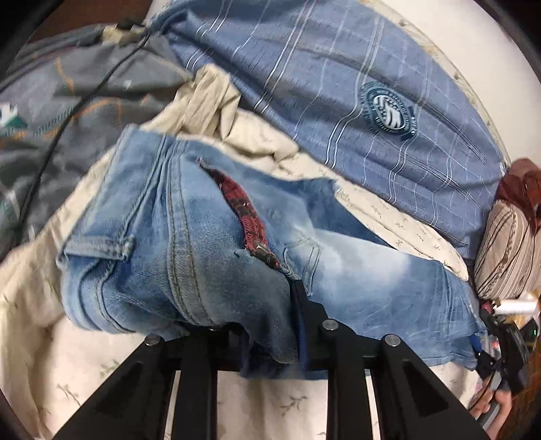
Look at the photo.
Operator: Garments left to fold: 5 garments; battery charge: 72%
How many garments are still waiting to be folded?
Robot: There are 5 garments left to fold.
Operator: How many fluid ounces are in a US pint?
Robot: There are 16 US fluid ounces in a US pint.
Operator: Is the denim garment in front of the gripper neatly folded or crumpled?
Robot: It is crumpled, with part of it bunched up near the gripper.
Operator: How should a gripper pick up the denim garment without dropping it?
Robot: Pinch a thick fold firmly
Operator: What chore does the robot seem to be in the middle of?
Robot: Handling or folding laundry
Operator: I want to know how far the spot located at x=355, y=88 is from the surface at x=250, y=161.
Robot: 26.9 cm
